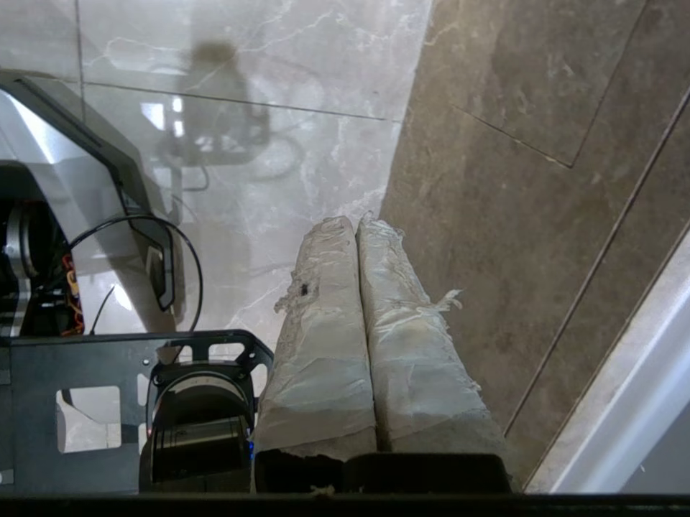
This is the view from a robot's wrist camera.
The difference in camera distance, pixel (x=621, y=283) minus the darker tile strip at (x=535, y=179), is -4.6 in.
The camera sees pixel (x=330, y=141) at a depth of 34.5 in.
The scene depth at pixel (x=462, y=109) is 28.3 in.
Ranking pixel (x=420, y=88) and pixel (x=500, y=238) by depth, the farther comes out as pixel (x=420, y=88).
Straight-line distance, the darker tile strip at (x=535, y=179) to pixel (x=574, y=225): 3.4 in.
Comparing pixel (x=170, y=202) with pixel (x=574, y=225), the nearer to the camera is pixel (x=574, y=225).
